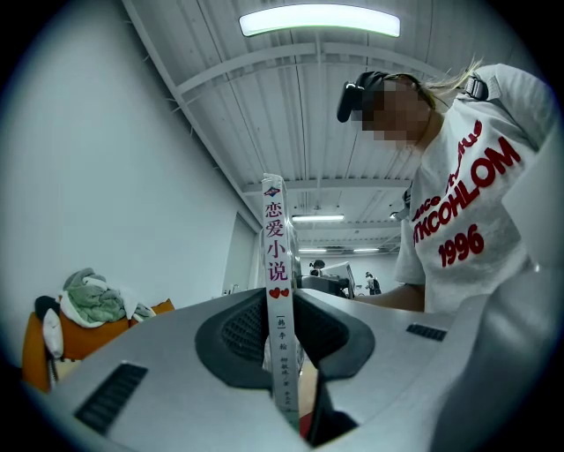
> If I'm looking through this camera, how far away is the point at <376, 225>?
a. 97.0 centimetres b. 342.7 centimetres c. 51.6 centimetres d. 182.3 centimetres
b.
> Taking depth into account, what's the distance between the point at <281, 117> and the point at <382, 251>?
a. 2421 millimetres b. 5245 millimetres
b.
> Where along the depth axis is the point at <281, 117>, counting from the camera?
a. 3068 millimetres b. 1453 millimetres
b.
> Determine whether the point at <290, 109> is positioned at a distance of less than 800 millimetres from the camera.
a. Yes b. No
b.
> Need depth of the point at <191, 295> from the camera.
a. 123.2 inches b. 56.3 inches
b.
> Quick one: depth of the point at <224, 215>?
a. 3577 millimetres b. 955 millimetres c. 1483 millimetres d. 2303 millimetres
d.
